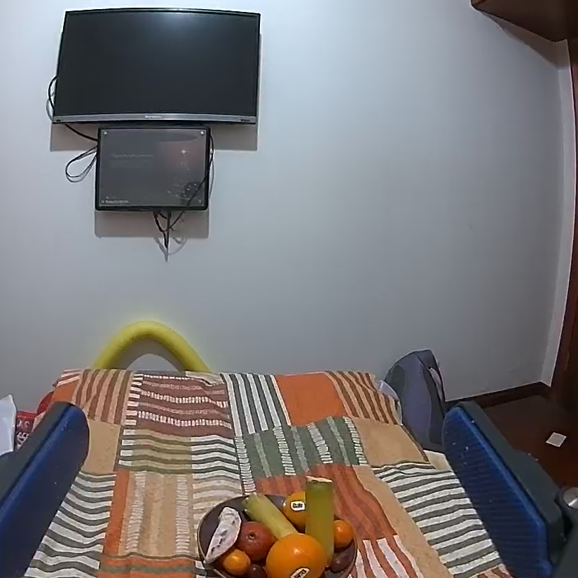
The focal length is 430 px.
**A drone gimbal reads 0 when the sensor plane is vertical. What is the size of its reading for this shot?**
12 deg.

